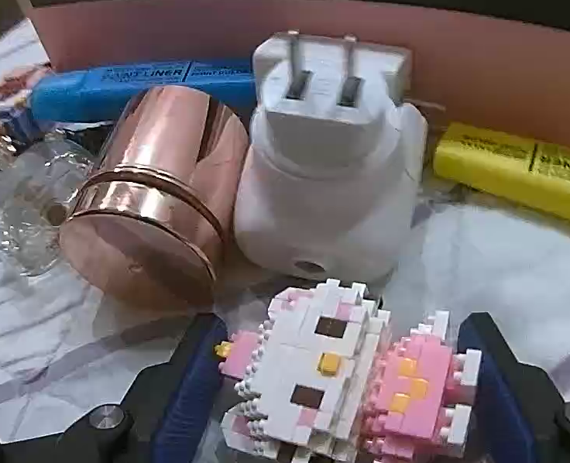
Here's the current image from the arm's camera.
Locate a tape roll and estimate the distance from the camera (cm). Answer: not found
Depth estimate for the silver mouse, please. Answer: not in this picture
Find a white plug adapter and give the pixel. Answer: (326, 184)
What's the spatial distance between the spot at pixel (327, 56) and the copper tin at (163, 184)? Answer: 6.5 centimetres
